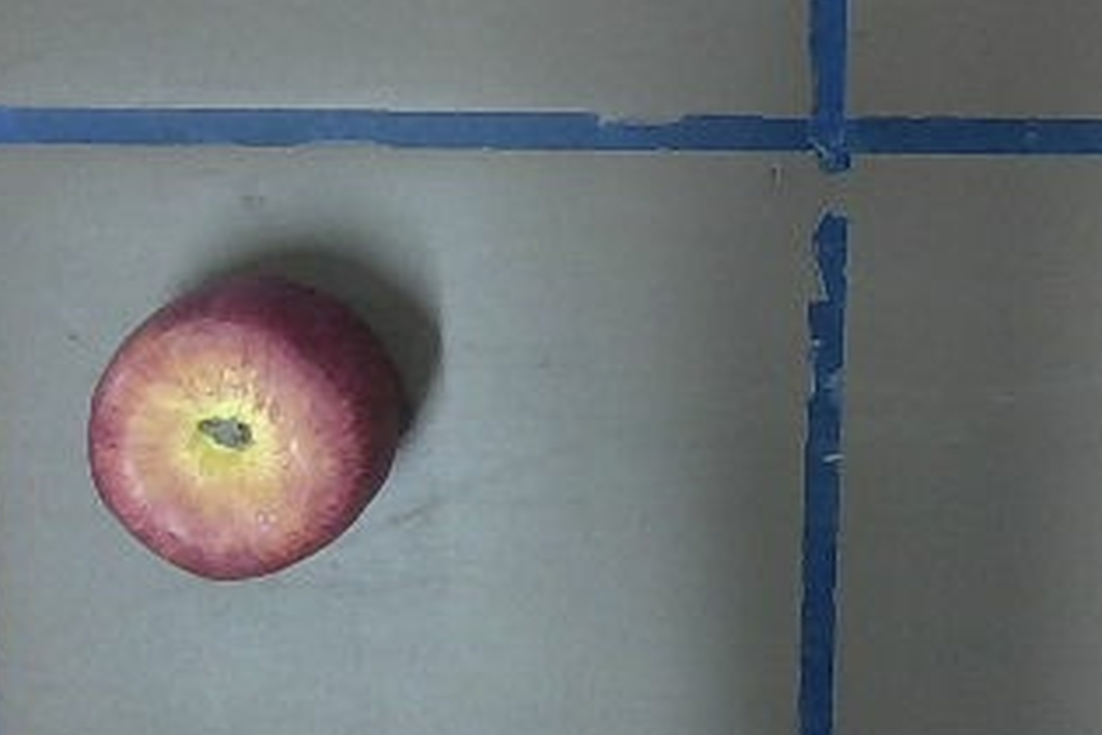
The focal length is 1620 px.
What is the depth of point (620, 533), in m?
0.460
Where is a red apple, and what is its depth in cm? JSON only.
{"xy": [250, 400], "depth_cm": 39.1}
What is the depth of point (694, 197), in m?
0.445
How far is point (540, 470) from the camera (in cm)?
45.6
